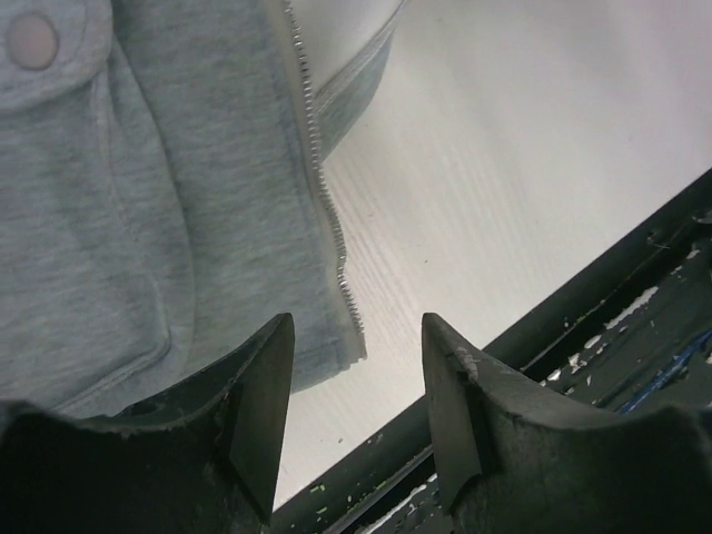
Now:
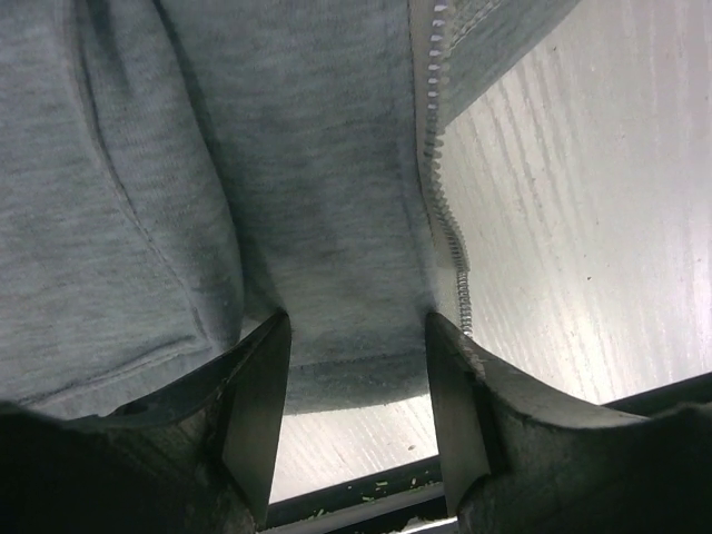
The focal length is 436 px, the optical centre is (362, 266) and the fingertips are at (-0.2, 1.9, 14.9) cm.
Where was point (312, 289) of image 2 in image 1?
[242, 298]
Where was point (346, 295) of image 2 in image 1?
[267, 301]
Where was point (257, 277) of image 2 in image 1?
[202, 288]
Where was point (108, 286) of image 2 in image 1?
[74, 313]
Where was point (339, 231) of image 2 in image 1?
[261, 241]
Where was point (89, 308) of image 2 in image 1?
[51, 339]
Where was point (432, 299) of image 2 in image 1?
[327, 297]
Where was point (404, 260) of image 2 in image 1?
[305, 259]
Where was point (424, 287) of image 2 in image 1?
[320, 285]
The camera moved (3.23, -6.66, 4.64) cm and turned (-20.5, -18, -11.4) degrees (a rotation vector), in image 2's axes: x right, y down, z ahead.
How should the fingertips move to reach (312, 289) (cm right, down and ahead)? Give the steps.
Match in image 1: (242, 298)
Lens distortion: small
Without the rotation = (242, 298) rotated by (20.5, 18, 11.4) degrees = (392, 129)
Parallax in y = 129 - 289 = -160 px
Pixels from centre = 129 - 266 = -137 px
Depth = (focal length × move down - pixels from centre × move ahead) / parallax = (436 × (-6.66) - (-137) × 4.64) / (-160) = (-2903.76 - (-635.68)) / (-160) = -2268.08 / (-160) = 14.2 cm
Right of the camera = (x - centre x) × depth / focal length = (312 - 362) × 14.2 / 436 = -1.6 cm
Down from the camera = (y - centre y) × depth / focal length = (289 - 266) × 14.2 / 436 = 0.7 cm
Offset = (right, down, depth) - fingertips = (-1.6, 0.7, 14.2) - (-0.2, 1.9, 14.9) = (-1.4, -1.2, -0.7) cm
Is that point where the fingertips would close? maybe
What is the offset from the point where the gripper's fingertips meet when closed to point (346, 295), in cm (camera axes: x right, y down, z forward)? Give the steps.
Match in image 1: (267, 301)
Lens distortion: small
Without the rotation = (267, 301) rotated by (20.5, 18, 11.4) degrees = (416, 136)
Parallax in y = 136 - 295 = -159 px
Pixels from centre = 136 - 266 = -130 px
Depth = (focal length × move down - pixels from centre × move ahead) / parallax = (436 × (-6.66) - (-130) × 4.64) / (-159) = (-2903.76 - (-603.2)) / (-159) = -2300.56 / (-159) = 14.5 cm
Right of the camera = (x - centre x) × depth / focal length = (346 - 362) × 14.5 / 436 = -0.5 cm
Down from the camera = (y - centre y) × depth / focal length = (295 - 266) × 14.5 / 436 = 1.0 cm
Offset = (right, down, depth) - fingertips = (-0.5, 1.0, 14.5) - (-0.2, 1.9, 14.9) = (-0.3, -0.9, -0.4) cm
Is that point where the fingertips would close? yes
